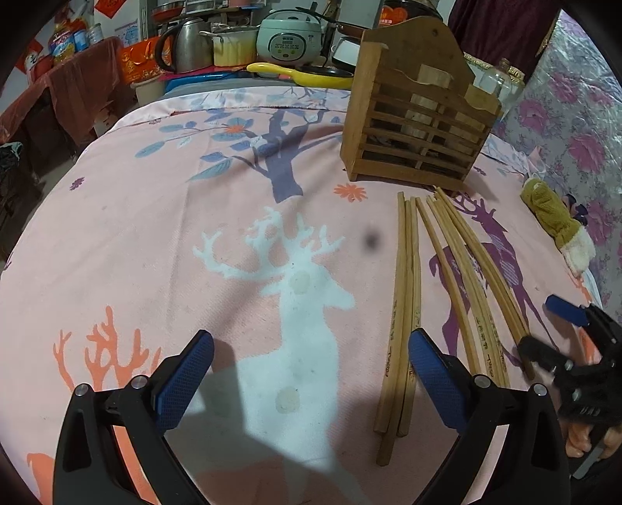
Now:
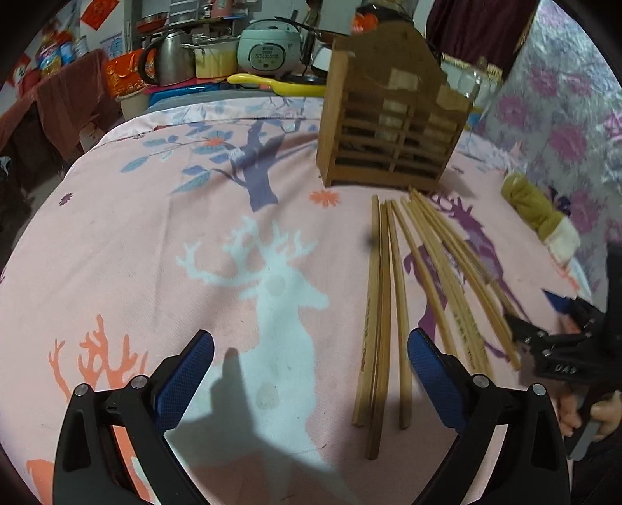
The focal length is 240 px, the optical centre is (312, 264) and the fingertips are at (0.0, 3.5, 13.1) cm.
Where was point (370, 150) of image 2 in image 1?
[397, 145]
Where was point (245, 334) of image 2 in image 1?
[267, 333]
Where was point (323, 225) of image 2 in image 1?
[349, 221]
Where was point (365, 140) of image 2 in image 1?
[393, 134]
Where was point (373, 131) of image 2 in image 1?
[401, 126]
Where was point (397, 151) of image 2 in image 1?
[425, 149]
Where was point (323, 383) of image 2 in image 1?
[346, 388]
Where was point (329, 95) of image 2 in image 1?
[357, 86]
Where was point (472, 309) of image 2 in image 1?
[493, 315]
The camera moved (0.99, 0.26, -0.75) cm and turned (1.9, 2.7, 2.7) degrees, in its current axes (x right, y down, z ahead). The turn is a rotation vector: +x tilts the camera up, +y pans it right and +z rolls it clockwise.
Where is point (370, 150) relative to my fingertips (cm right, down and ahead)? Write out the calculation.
Match in image 1: (397, 145)
Lens distortion: too large to triangulate
Depth: about 21.3 cm
Right of the camera: about 5.8 cm
Down from the camera: about -11.3 cm
Offset = (right, down, depth) - fingertips = (5.8, -11.3, 21.3) - (0.0, 3.5, 13.1) = (5.8, -14.8, 8.2) cm
Would the fingertips close on that exact spot? no
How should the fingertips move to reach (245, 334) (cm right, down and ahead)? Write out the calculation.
Match in image 1: (267, 333)
Lens distortion: too large to triangulate
Depth: about 13.0 cm
Right of the camera: about -3.8 cm
Down from the camera: about 4.0 cm
Offset = (right, down, depth) - fingertips = (-3.8, 4.0, 13.0) - (0.0, 3.5, 13.1) = (-3.8, 0.5, -0.1) cm
Would the fingertips close on that exact spot? maybe
